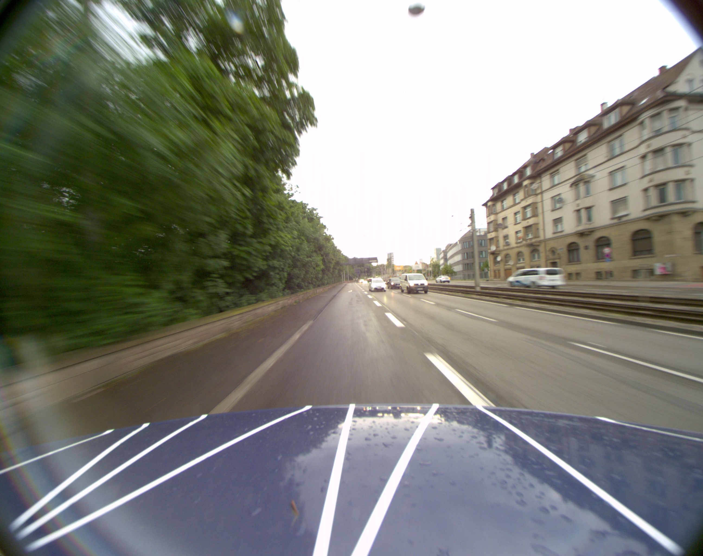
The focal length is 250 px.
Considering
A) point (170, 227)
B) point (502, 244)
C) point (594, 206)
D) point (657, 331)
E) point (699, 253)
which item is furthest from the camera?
point (502, 244)

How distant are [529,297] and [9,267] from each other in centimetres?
1868

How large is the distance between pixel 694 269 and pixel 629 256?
4.28 m

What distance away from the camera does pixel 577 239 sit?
1221 inches

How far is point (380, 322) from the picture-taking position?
9.22 m

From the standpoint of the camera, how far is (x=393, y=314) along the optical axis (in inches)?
444

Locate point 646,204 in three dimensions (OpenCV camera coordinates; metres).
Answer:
(28.18, -7.27, 23.66)

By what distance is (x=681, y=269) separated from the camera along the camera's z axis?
2177 centimetres

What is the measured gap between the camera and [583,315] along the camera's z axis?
8.72 metres

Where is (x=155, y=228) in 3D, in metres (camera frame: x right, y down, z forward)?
(-3.78, -0.99, 4.71)

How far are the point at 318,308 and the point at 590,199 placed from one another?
35.1 meters

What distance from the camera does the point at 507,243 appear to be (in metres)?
43.7

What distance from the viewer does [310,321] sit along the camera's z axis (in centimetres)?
963

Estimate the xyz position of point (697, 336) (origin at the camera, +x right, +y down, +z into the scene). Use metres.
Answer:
(8.01, 1.29, 5.74)

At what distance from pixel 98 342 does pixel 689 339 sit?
12.1m

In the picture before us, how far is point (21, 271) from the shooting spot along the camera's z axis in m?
2.43

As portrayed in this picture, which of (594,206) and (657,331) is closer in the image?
(657,331)

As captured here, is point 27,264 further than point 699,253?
No

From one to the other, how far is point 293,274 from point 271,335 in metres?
10.1

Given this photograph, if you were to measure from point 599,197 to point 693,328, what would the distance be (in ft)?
99.8

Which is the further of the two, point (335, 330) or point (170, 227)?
point (335, 330)

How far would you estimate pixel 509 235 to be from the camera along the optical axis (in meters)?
44.1

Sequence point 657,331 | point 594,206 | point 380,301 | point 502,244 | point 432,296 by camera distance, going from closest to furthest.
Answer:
point 657,331 < point 380,301 < point 432,296 < point 594,206 < point 502,244
